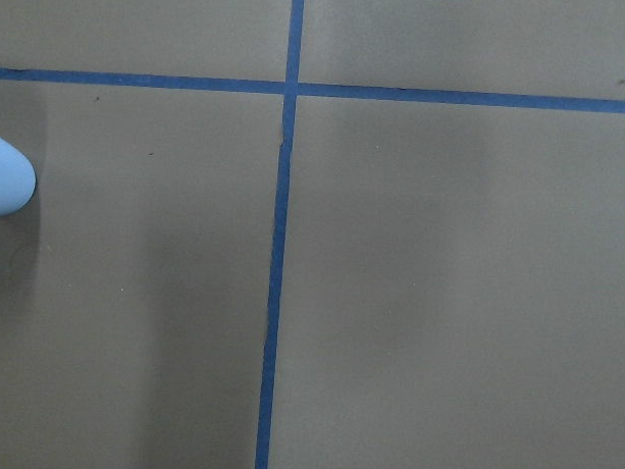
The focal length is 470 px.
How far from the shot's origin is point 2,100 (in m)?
0.394

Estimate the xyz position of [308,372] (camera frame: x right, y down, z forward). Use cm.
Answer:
(-0.3, 10.9, 37.3)

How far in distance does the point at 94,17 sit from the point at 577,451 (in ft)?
1.706

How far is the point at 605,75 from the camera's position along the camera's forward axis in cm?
37.0

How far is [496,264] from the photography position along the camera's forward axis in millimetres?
369

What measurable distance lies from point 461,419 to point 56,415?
1.055ft

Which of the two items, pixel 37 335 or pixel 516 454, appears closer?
pixel 516 454

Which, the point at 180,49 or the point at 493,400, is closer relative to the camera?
the point at 493,400

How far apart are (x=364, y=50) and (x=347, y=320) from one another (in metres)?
0.218

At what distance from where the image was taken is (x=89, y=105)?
390 millimetres

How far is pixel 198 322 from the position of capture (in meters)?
0.379

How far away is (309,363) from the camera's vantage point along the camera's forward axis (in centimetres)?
37.3

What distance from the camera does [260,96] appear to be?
0.383 meters

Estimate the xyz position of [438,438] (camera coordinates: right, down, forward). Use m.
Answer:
(0.098, 0.159, 0.365)

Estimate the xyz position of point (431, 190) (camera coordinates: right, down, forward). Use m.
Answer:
(0.095, -0.035, 0.373)

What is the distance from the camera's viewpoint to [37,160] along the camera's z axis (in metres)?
0.391

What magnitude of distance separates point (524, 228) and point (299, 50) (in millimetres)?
230

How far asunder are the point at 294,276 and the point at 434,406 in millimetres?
149

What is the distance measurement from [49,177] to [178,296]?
0.146 m

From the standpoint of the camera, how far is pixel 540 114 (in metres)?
0.371
